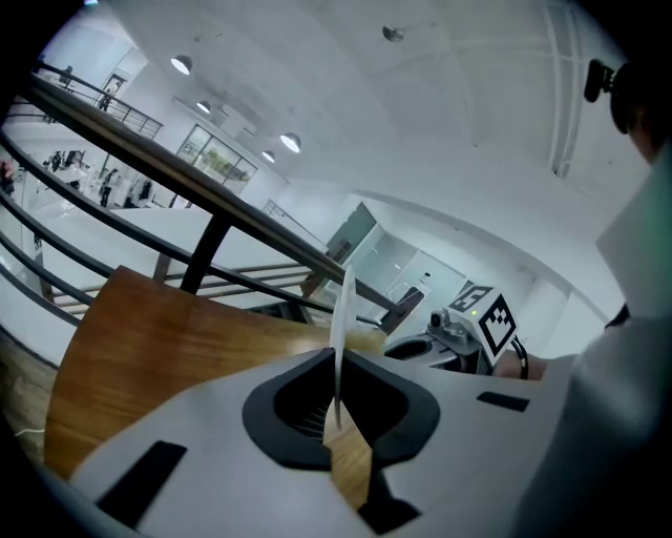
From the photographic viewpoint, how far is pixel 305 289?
108.54 inches

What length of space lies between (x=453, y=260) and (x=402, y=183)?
7.241ft

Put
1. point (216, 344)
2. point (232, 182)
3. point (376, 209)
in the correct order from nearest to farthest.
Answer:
1. point (216, 344)
2. point (376, 209)
3. point (232, 182)

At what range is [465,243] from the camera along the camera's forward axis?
9.781 ft

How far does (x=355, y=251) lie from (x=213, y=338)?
434.3cm

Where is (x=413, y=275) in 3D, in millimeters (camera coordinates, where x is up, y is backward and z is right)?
(-143, -3648, 1915)

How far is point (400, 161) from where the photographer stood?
2296 millimetres

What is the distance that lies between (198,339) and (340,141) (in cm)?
490.6

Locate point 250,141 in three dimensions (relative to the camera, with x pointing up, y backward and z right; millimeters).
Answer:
(4919, -4676, -3207)

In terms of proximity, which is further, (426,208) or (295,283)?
(295,283)

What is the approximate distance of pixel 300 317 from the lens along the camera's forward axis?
7.548ft

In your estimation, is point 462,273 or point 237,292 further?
point 462,273

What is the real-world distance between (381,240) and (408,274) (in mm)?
1405

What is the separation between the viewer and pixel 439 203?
1.686 metres

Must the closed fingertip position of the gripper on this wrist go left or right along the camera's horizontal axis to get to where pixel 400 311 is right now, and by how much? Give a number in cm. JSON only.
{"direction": "right", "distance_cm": 67.2}

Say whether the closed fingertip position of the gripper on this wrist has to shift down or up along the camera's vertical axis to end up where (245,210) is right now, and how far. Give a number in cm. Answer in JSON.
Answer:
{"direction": "up", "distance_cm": 21.6}

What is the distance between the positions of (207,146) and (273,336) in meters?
7.856

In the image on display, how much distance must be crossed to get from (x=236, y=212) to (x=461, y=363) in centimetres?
52.9

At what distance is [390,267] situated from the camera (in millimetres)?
4103

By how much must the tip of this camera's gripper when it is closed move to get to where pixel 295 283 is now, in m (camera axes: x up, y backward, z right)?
(-0.163, -2.439, -0.643)

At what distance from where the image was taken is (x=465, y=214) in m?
1.435

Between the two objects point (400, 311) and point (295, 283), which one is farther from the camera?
point (295, 283)

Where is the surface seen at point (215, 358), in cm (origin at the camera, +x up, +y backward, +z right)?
(-20.2, -28.4, -26.9)

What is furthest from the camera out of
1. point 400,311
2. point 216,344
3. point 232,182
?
point 232,182

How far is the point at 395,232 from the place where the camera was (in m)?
4.291

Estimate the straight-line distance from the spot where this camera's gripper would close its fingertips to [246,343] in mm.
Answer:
400

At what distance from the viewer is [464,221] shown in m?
1.434
